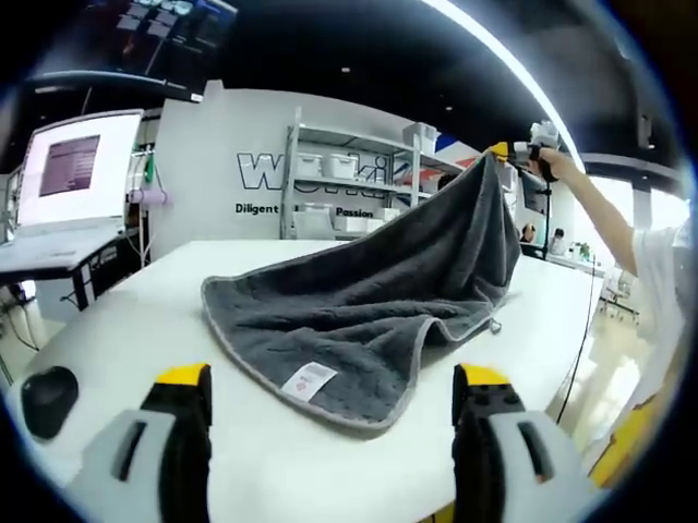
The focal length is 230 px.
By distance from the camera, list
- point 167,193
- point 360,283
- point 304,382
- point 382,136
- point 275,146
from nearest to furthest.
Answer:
point 304,382, point 360,283, point 167,193, point 275,146, point 382,136

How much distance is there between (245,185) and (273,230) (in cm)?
63.3

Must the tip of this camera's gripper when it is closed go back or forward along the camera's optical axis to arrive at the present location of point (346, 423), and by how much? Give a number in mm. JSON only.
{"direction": "forward", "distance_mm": 29}

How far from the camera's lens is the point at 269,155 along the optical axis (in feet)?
7.833

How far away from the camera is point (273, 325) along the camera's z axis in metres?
0.288

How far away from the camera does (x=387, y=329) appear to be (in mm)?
267

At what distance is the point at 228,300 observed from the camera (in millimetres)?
327

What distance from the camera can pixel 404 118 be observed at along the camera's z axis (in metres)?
2.929

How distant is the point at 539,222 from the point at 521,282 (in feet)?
15.174

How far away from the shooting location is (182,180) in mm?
1918

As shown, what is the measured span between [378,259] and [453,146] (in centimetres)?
415.9

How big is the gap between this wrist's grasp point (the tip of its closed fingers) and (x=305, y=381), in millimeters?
99

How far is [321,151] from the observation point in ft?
8.435

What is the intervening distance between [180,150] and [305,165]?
143.9 cm

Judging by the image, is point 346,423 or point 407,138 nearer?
point 346,423

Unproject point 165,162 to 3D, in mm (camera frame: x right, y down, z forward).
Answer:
(-1907, -1077, 1729)

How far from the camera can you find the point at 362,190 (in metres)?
2.981

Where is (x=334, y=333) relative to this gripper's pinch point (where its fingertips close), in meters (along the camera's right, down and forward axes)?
(-0.009, 0.037, 0.154)

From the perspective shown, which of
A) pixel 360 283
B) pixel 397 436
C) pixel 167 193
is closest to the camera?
pixel 397 436

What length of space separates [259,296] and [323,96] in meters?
3.041

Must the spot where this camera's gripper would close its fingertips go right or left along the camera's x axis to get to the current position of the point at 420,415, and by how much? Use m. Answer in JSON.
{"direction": "right", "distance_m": 0.075}

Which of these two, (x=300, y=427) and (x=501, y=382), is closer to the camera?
(x=501, y=382)

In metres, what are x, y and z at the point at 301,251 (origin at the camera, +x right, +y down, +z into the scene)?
(-0.170, -0.050, 0.920)

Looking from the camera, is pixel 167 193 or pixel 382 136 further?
pixel 382 136

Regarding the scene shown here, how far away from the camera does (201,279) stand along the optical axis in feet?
1.647

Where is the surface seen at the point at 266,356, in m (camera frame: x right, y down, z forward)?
(-0.084, 0.102, 0.228)

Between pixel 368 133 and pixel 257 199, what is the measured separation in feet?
5.581
